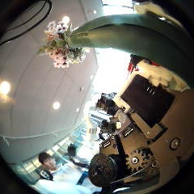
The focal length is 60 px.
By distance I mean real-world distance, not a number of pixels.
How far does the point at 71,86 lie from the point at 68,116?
4.281 feet

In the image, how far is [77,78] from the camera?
2.437m

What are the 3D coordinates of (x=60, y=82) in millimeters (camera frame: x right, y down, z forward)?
(-1134, -457, 1673)

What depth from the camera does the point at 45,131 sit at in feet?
4.470

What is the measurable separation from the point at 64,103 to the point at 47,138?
1429 mm

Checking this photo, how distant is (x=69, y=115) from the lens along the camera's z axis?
8.155 feet

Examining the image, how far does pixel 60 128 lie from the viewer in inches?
80.15

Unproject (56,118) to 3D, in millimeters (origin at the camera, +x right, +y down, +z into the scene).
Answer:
(-1379, 735, 1765)

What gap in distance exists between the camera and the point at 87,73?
3.114 m

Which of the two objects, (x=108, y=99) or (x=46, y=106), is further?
(x=46, y=106)

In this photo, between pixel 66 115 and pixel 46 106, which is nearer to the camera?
pixel 46 106

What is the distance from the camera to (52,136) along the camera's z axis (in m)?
1.648

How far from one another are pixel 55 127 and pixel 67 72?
1.976m

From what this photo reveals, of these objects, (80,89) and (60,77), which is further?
(80,89)

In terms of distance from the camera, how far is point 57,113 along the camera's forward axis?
71.36 inches

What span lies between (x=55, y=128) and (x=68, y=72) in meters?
2.047

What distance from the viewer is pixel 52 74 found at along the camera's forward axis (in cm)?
136.4

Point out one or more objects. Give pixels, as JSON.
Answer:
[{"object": "wrap", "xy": [138, 40]}, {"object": "flower heads", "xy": [61, 40]}]
